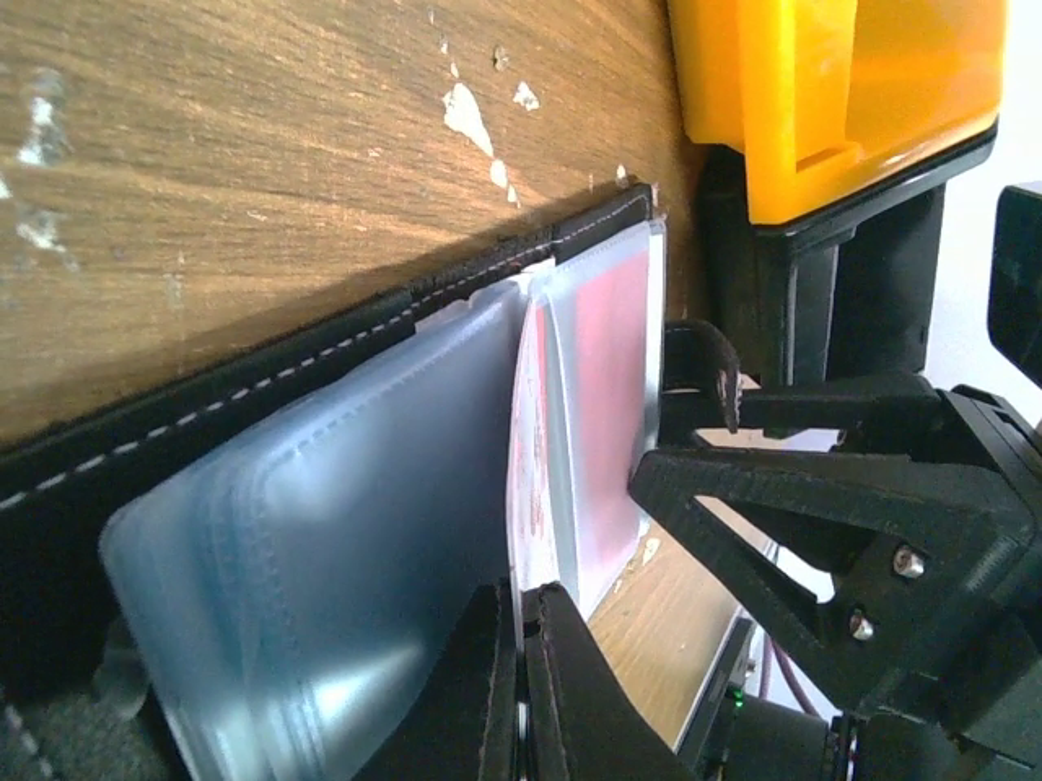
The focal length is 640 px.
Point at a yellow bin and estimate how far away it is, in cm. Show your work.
Position in the image: (834, 93)
Endpoints: (684, 112), (997, 112)
Apparent size = 997 − 684 = 313 px
Real size ≈ 8.0 cm
Distance = focal length × real size / apparent size = 640 × 8.0 / 313 = 16.4 cm
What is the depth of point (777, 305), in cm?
20.1
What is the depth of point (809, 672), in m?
0.157
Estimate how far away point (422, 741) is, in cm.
5.5
